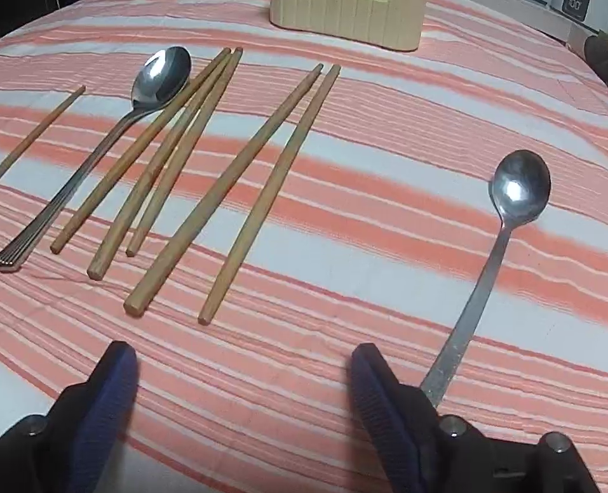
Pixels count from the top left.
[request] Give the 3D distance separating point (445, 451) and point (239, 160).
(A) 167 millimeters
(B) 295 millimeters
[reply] A
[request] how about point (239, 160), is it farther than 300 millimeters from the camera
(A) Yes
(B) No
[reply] B
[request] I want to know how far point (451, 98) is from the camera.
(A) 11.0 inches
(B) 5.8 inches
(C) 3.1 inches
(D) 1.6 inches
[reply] A
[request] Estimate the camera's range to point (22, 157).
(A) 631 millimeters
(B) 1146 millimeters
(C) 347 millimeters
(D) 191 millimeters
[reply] D
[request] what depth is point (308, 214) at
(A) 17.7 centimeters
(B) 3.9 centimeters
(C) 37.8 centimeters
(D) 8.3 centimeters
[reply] A
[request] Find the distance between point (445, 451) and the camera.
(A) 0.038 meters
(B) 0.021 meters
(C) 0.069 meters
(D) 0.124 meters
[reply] C
